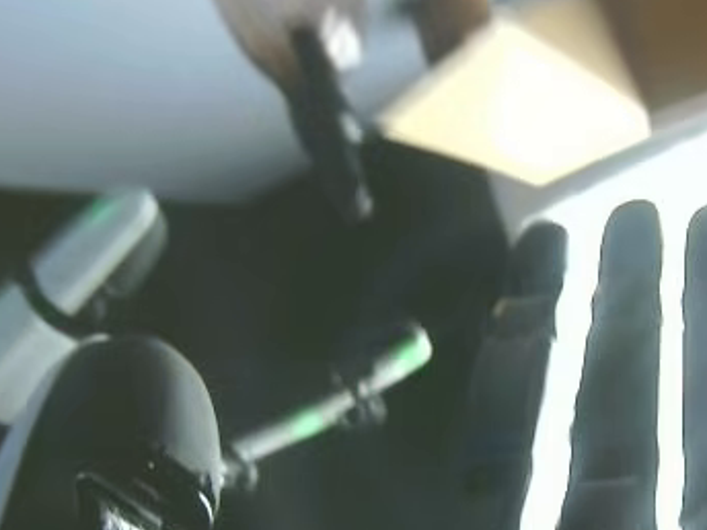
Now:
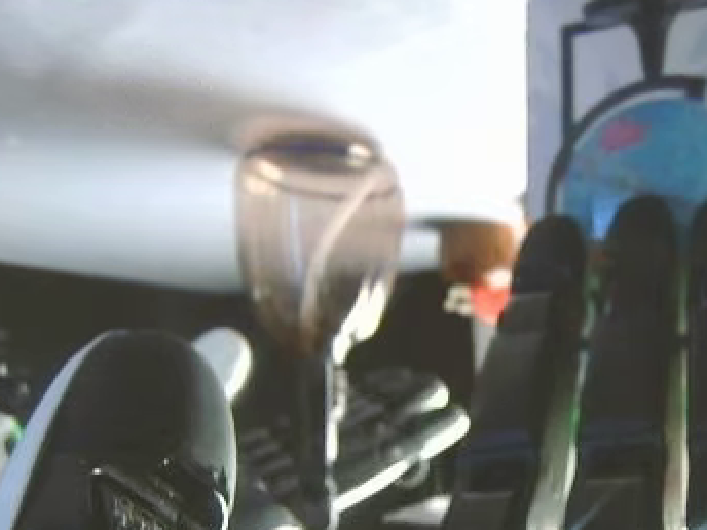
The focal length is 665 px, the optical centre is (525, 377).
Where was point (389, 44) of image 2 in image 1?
out of view
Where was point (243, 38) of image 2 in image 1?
out of view
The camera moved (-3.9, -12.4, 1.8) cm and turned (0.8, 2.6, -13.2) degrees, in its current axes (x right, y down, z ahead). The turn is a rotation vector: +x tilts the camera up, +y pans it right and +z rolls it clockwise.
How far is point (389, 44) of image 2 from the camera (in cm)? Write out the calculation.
Same point in image 1: out of view, so can't triangulate
Estimated depth ≈ 19.2 cm
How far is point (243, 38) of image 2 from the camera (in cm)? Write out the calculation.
Same point in image 1: out of view, so can't triangulate
Estimated depth ≈ 18.9 cm
